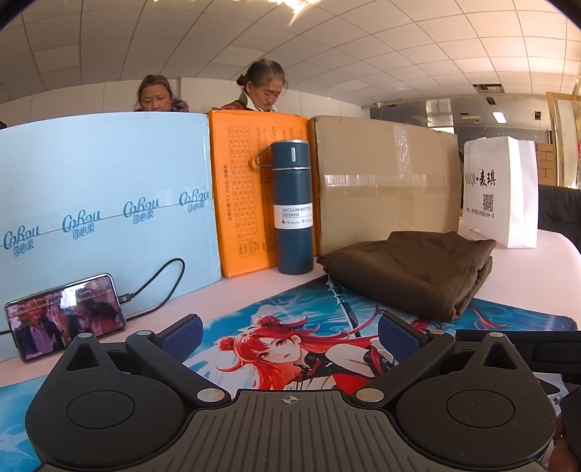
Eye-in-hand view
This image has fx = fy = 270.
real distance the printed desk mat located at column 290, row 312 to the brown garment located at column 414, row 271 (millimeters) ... 174
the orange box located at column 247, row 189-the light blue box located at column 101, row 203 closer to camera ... light blue box
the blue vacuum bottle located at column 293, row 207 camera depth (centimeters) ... 42.7
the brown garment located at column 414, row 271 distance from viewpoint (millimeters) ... 340
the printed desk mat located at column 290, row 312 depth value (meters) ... 0.322
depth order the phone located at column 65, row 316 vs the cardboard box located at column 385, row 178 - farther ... cardboard box
